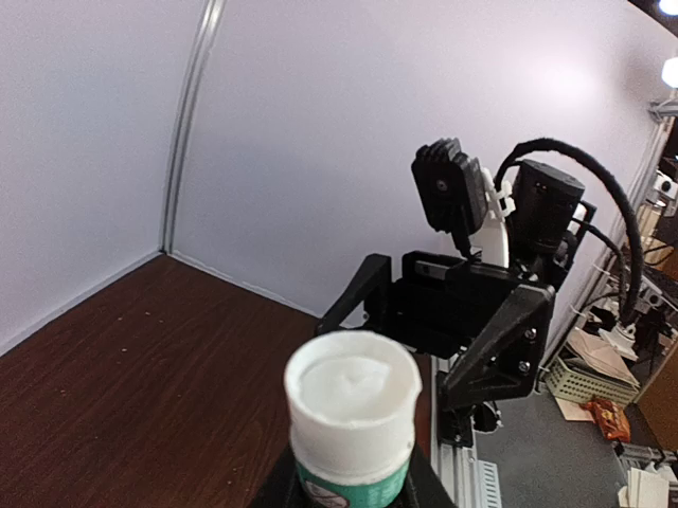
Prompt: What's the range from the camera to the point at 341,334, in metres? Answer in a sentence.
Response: The point at 341,334 is at a depth of 0.060 m.

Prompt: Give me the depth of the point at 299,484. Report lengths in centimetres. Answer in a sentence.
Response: The point at 299,484 sits 7.2 cm from the camera.

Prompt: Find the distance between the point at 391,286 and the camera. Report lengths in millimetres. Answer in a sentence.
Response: The camera is separated from the point at 391,286 by 250 mm.

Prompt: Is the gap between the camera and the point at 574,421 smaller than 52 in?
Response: Yes

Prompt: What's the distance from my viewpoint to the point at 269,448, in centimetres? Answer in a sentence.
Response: The point at 269,448 is at a depth of 45.4 cm.

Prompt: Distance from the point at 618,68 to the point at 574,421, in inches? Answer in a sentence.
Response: As the crow flies, the point at 574,421 to the point at 618,68 is 31.7 in.

